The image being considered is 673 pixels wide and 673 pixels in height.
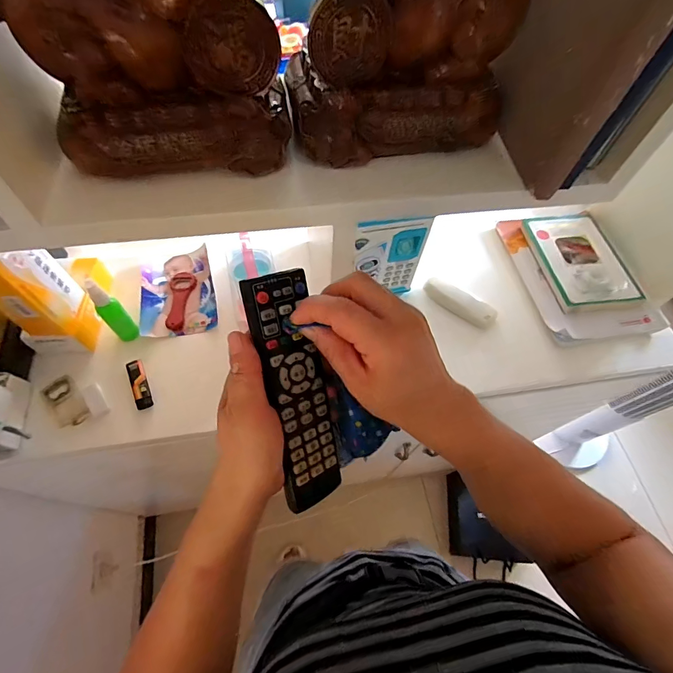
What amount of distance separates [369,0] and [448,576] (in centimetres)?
55.1

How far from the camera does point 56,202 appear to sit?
34.8 cm

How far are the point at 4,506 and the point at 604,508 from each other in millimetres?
903

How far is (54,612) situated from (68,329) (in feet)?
1.990

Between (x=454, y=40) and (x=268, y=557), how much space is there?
1.620 metres

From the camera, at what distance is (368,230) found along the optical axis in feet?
1.724

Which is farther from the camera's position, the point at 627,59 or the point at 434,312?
the point at 434,312

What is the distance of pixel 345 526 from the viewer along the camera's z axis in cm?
151.1

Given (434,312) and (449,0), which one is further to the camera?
(434,312)

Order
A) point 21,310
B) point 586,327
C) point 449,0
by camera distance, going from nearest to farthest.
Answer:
point 449,0 → point 21,310 → point 586,327

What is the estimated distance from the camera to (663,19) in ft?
0.842

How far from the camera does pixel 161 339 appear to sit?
607 mm

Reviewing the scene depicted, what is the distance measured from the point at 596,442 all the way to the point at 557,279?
113.7cm

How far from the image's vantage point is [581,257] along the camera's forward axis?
0.702 meters

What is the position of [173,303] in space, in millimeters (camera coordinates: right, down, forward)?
(-282, -56, 645)

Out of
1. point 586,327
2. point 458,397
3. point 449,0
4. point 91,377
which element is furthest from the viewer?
point 586,327

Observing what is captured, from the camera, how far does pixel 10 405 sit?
0.496 metres

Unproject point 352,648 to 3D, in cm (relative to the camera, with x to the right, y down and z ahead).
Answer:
(1.1, 21.2, 24.9)

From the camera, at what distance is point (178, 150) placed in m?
0.343

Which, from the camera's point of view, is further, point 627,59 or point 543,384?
point 543,384

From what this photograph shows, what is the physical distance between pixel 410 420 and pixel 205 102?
31.6cm

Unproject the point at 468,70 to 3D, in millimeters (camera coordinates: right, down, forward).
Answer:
(120, -241, 351)

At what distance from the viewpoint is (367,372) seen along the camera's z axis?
0.240m
